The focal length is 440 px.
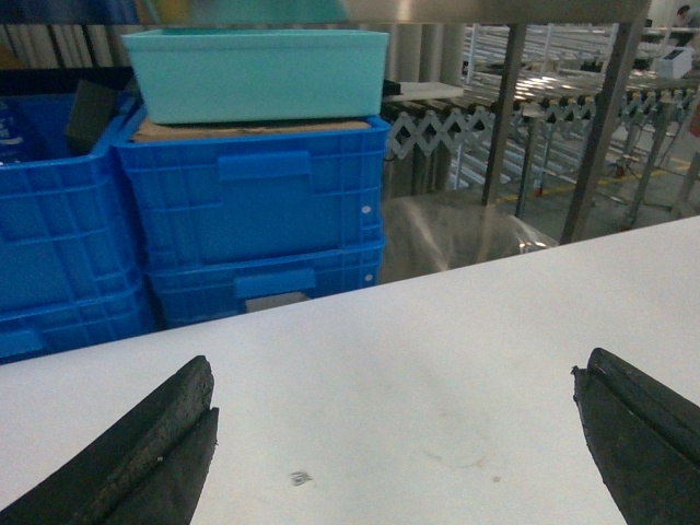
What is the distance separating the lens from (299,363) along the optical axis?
0.483 metres

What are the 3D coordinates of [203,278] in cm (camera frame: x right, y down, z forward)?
(-20.0, 0.7, 56.5)

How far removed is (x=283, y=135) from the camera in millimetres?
516

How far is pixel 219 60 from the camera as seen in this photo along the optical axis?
1.737 feet

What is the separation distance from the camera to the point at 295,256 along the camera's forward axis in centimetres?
59.1

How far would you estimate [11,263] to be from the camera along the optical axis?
44.6cm

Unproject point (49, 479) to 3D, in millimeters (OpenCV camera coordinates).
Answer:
(-46, 31, 66)

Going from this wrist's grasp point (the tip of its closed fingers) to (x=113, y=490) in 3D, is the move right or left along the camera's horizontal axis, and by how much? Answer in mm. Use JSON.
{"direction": "left", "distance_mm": 46}

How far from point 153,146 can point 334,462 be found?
372mm

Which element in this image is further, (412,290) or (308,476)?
(412,290)

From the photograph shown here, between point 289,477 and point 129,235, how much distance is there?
0.332 meters

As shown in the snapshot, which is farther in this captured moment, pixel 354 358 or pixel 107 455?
pixel 354 358

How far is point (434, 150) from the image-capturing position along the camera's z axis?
5.780ft

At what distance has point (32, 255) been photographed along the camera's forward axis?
44.9 centimetres

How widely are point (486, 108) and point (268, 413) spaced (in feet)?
4.057

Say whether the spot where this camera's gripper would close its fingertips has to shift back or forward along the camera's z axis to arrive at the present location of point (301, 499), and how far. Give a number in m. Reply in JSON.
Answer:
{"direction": "forward", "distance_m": 0.245}

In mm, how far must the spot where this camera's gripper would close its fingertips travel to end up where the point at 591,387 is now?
44

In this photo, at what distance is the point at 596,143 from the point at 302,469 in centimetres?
97.0

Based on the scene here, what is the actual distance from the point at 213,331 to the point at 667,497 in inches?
19.91

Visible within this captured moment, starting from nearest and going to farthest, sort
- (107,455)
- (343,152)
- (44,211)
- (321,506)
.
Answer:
(107,455)
(321,506)
(44,211)
(343,152)

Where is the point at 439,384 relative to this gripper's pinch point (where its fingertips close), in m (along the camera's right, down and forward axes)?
(0.073, 0.093, 0.359)

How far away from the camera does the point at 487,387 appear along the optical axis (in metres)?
0.455

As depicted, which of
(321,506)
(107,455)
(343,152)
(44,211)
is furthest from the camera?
(343,152)

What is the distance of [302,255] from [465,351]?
0.801 feet

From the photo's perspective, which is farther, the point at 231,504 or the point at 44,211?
the point at 44,211

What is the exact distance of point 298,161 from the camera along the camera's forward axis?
1.707ft

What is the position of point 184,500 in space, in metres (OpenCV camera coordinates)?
(-0.035, 0.046, 0.088)
